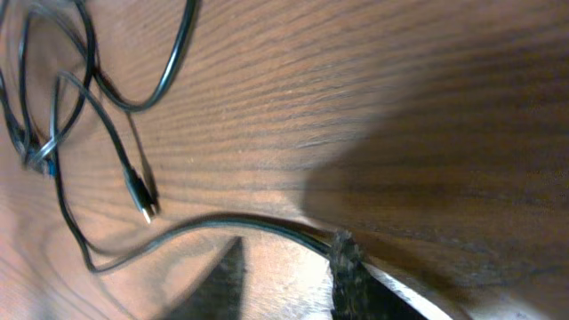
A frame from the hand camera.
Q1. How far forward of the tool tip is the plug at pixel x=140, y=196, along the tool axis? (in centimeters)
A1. 7.4 centimeters

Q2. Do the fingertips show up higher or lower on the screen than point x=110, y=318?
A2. Higher

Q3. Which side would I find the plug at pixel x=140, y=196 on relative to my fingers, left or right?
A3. Left

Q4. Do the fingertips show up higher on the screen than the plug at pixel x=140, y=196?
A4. No

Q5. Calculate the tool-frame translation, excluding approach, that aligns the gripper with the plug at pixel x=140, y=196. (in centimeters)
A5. 8.4 centimeters to the left and 2.0 centimeters down

